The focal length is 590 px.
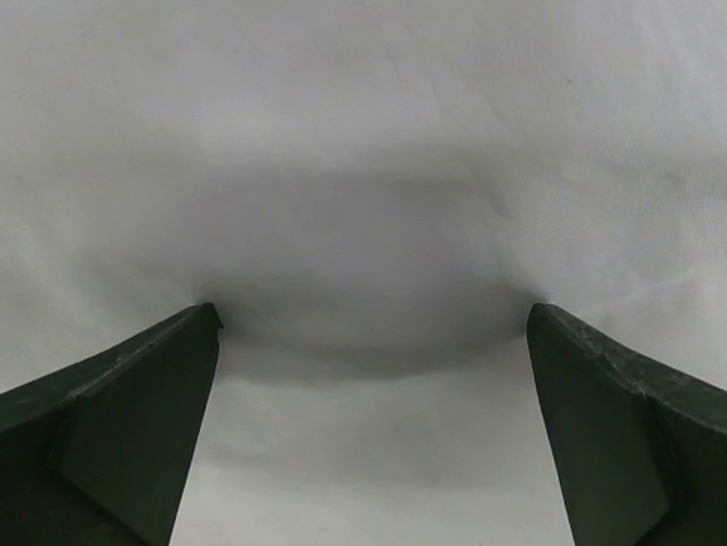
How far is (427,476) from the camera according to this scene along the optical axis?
171 millimetres

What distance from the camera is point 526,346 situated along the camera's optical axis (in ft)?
0.495

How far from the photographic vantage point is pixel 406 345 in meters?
0.152

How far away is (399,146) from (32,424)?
0.087 meters

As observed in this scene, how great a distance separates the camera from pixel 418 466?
169mm

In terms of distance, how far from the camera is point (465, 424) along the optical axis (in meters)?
0.162

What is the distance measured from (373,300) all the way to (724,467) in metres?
0.094

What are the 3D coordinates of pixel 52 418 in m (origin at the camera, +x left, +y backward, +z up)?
(0.043, -0.083, -0.020)

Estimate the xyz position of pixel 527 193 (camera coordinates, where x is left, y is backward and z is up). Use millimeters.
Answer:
(-38, -133, 19)

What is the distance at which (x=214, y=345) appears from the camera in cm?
14.9

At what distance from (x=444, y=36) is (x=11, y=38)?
0.091 metres

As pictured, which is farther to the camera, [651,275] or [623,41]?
[651,275]

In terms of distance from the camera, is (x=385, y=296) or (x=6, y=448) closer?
(x=6, y=448)

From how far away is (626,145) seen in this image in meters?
0.127

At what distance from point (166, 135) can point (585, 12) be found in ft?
0.308

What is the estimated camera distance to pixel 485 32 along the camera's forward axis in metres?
0.119

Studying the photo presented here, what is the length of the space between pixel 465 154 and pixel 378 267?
0.113 feet

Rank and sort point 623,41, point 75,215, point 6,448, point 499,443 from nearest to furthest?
point 6,448
point 623,41
point 75,215
point 499,443

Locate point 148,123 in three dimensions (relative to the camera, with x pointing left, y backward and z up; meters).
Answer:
(0.047, -0.130, 0.033)

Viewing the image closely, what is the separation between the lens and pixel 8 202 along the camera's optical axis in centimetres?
13.9

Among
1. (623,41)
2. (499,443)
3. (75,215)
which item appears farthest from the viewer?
(499,443)

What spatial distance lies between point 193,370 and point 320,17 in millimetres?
82

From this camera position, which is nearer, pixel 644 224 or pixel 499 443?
pixel 644 224
